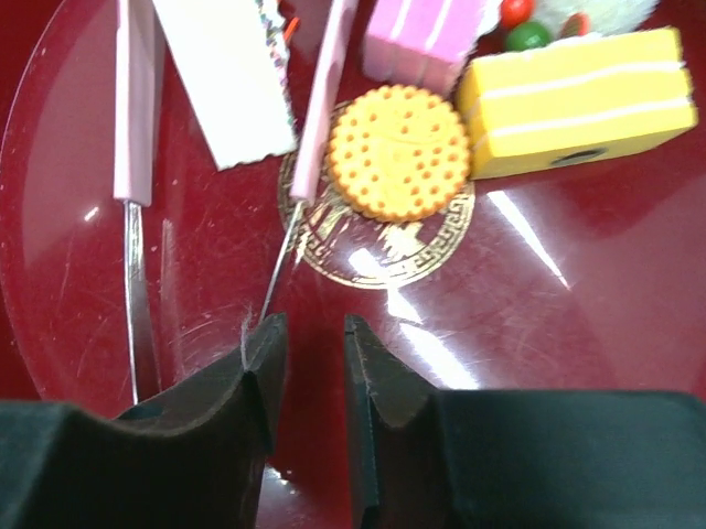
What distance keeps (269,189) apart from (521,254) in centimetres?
9.3

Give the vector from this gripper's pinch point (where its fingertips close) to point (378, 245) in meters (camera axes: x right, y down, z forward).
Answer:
(0.022, -0.026, 0.023)

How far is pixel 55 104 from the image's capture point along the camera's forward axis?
6.87 inches

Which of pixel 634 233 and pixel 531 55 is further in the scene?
pixel 634 233

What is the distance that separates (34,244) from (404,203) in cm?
13.4

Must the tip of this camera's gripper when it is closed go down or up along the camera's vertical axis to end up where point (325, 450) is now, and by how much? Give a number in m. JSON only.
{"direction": "down", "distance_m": 0.045}

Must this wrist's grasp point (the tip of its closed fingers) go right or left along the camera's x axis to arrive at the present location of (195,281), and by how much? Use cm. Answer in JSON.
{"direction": "left", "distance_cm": 4.3}

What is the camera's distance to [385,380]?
0.091 meters

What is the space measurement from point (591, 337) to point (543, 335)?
17 millimetres

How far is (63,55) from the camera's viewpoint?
6.93 inches

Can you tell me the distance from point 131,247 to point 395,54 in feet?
0.371

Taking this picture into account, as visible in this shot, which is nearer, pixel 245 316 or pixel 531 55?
pixel 531 55

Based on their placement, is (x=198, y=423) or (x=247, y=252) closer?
(x=198, y=423)

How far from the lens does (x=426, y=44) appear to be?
150 mm

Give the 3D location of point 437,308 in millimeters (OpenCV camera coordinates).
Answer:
(30, 15, 170)

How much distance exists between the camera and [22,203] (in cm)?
17.1

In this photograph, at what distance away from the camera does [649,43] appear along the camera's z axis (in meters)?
0.150

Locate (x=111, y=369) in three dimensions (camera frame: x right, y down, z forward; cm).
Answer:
(-8.6, 3.8, 16.6)

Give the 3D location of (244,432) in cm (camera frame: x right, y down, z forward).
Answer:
(-2.0, 3.1, 8.6)

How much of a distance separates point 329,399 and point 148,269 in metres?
0.080

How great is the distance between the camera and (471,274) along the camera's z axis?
0.561ft

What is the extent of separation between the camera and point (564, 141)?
0.147 metres

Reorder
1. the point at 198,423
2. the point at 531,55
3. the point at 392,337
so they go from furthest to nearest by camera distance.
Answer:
the point at 392,337, the point at 531,55, the point at 198,423

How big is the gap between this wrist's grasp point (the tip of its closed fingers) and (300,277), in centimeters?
2.7

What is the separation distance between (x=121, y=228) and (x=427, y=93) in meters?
0.119

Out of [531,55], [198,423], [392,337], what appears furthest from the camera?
[392,337]

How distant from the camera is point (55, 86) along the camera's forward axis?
0.175 m
